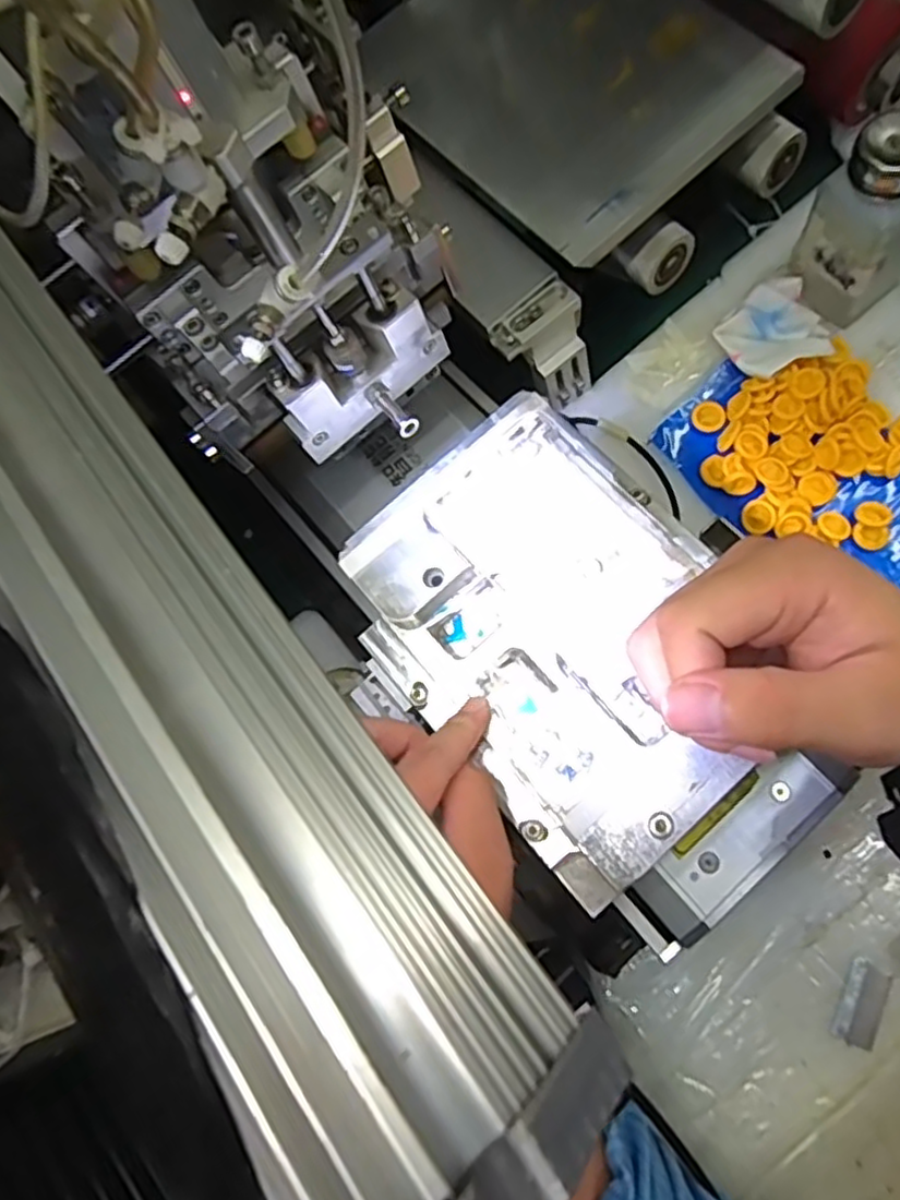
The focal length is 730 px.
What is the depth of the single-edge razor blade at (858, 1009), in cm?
36.9
